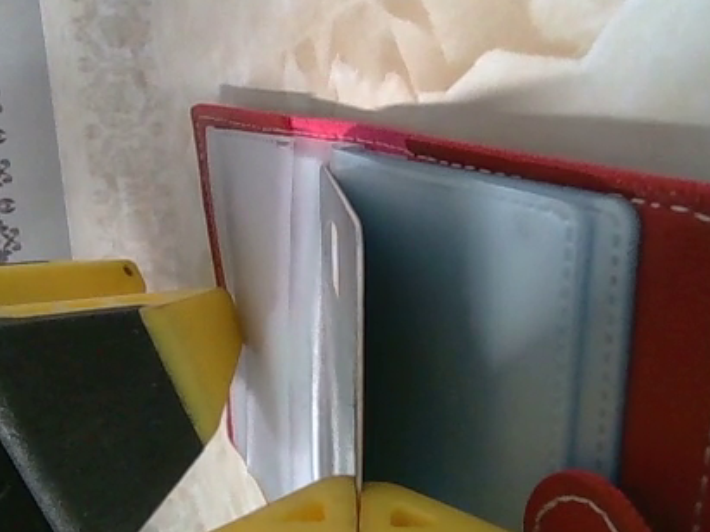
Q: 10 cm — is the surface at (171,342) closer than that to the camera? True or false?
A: false
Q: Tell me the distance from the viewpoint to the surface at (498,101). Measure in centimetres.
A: 9.3 cm, roughly.
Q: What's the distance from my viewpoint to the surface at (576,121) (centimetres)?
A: Maybe 8.2 cm.
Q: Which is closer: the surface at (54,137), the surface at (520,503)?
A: The surface at (520,503).
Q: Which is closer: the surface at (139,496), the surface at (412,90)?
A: The surface at (412,90), I think.
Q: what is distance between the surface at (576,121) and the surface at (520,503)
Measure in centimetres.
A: Approximately 4.8 cm.
